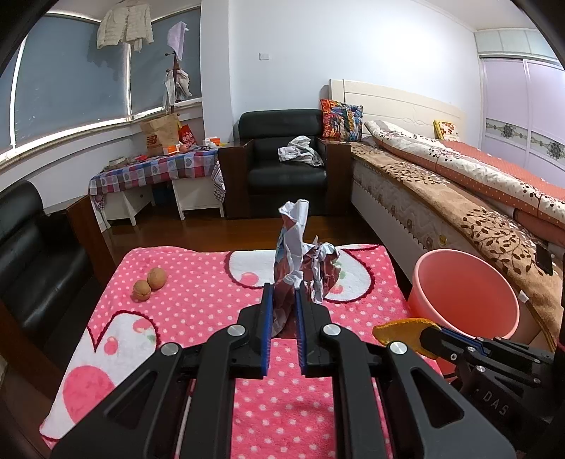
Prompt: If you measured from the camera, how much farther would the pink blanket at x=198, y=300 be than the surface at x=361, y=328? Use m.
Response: Around 0.05 m.

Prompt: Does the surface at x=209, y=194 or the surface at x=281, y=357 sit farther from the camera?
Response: The surface at x=209, y=194.

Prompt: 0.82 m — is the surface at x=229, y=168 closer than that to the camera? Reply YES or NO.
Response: NO.

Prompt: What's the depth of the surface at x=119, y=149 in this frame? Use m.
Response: Around 1.70 m.

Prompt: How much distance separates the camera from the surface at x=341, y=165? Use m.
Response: Around 1.41 m.

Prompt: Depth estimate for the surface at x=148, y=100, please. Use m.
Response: Around 1.73 m.

